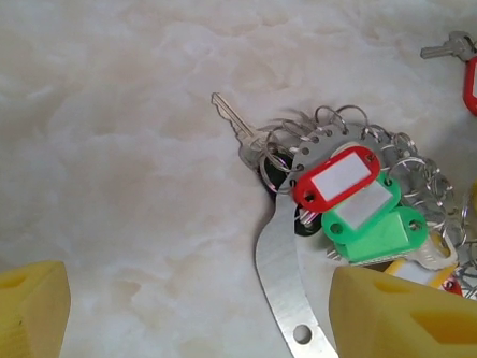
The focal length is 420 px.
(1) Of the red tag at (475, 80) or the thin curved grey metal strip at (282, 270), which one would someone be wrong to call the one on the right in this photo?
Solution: the thin curved grey metal strip
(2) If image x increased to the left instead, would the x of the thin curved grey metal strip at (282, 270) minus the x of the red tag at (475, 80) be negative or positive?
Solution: positive
